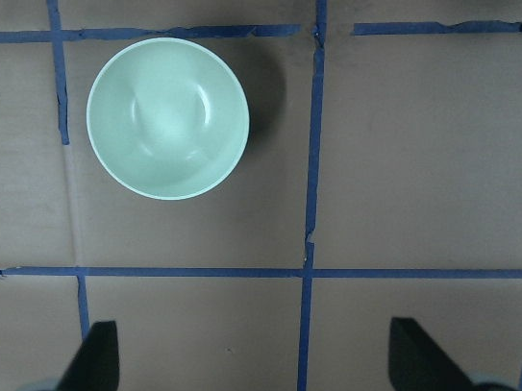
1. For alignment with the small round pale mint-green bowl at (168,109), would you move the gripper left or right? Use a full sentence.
To line up with the small round pale mint-green bowl, the gripper must shift left.
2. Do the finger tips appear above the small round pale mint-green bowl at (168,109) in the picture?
No.
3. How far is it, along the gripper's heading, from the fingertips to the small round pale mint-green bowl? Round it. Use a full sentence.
The gripper's remaining advance to be level with the small round pale mint-green bowl is 10 inches.
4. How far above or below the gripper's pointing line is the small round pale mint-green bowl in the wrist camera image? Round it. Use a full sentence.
Looking through the wrist camera, the vertical separation between the gripper's forward line and the small round pale mint-green bowl is 4 inches up.
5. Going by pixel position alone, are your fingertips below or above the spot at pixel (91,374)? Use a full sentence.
The fingertips appear above the spot at pixel (91,374) in the image.
